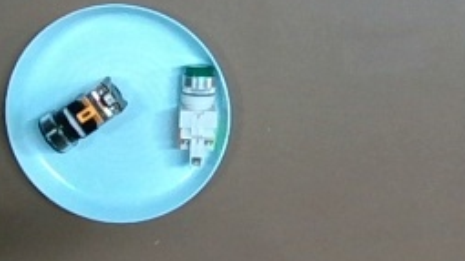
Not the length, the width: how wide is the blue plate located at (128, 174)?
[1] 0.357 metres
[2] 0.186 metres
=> [2]
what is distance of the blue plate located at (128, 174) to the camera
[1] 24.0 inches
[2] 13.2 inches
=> [1]
